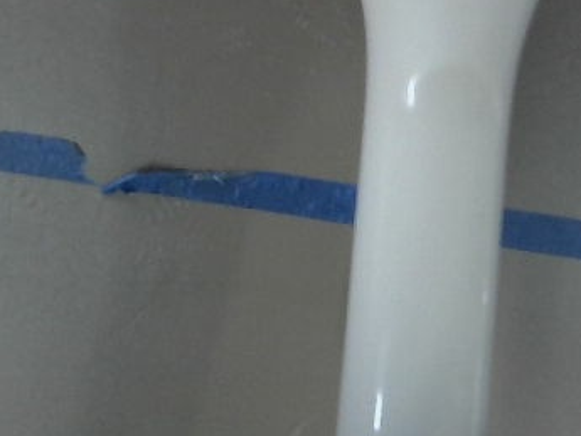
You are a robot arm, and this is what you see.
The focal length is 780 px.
From the lens, the brush handle at 430,298 is about 0.124 m away.
Of the point at 95,53 and the point at 428,342, the one sitting further away is the point at 95,53.
A string stretched from the point at 442,404 to the brush handle at 430,298 would measure 0.017 m.
The point at 32,19 lies at roughly 0.170 m from the camera.
The distance between the camera and the point at 570,88 comes out to 0.174 m.
The camera sees the point at 442,404 at a depth of 0.125 m.
From where the picture was taken, the point at 37,123 is about 0.177 m away.
The picture puts the point at 224,356 at a depth of 0.196 m.
